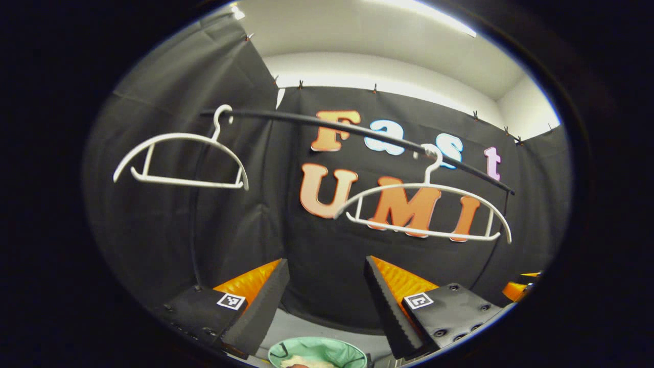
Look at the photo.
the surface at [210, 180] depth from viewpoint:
24.7 inches
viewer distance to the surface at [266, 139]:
38.2 inches
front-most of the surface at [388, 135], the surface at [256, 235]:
the surface at [388, 135]
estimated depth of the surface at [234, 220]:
32.3 inches
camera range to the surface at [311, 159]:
36.5 inches
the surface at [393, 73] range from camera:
43.8 inches
